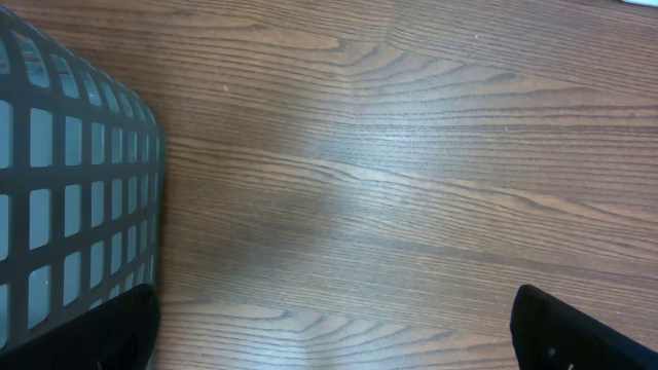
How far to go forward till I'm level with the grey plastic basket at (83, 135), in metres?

0.101

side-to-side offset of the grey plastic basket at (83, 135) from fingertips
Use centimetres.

left: 13.2

